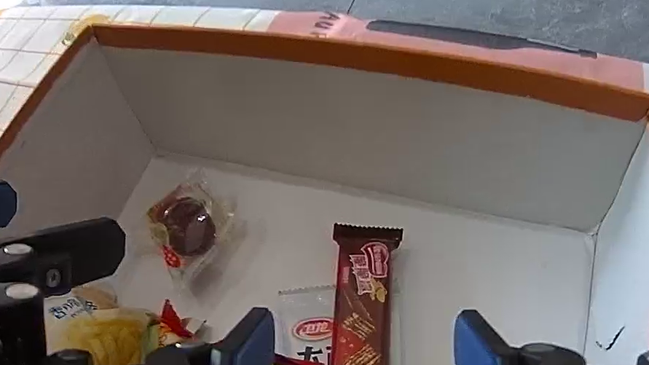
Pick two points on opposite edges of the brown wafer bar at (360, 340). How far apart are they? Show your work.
Physical size ~ 2.6 cm
Opposite edges: (333, 339), (390, 342)
Size in pixels = sqrt((390 - 333)**2 + (342 - 339)**2) = 57 px
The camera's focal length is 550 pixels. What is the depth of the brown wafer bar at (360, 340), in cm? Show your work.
Distance from the camera = focal length * physical size / size in pixels = 550 * 2.6 / 57 = 25.1 cm
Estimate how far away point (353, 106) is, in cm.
25.1
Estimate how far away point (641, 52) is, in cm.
93.3
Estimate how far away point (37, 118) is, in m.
0.227
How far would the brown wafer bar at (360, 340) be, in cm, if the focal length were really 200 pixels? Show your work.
Distance from the camera = focal length * physical size / size in pixels = 200 * 2.6 / 57 = 9.1 cm
